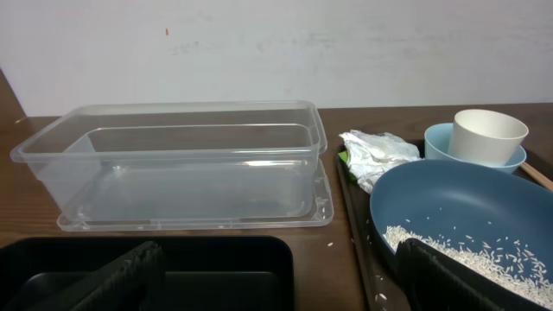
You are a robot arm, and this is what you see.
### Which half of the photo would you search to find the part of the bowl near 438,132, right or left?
Right

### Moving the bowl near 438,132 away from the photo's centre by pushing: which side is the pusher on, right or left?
Left

